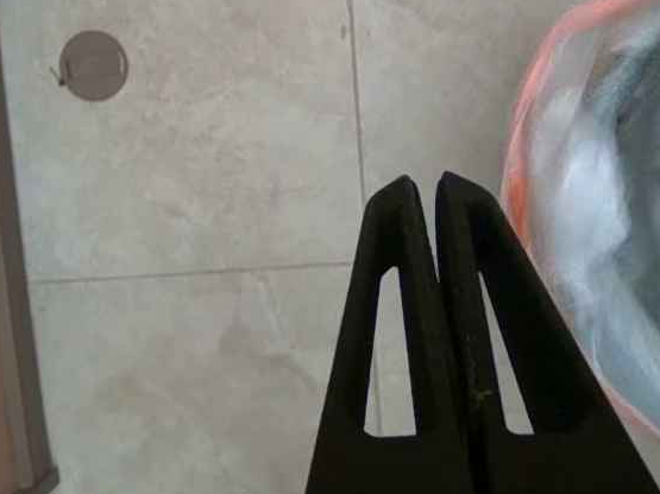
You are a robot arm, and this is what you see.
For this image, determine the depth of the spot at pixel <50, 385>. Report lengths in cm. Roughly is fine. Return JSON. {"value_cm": 71}
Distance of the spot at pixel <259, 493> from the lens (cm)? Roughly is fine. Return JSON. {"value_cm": 69}
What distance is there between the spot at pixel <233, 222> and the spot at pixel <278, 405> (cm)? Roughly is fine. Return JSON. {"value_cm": 16}
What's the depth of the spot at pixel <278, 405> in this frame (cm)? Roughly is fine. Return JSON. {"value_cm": 68}
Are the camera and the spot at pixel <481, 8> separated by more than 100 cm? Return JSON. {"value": false}
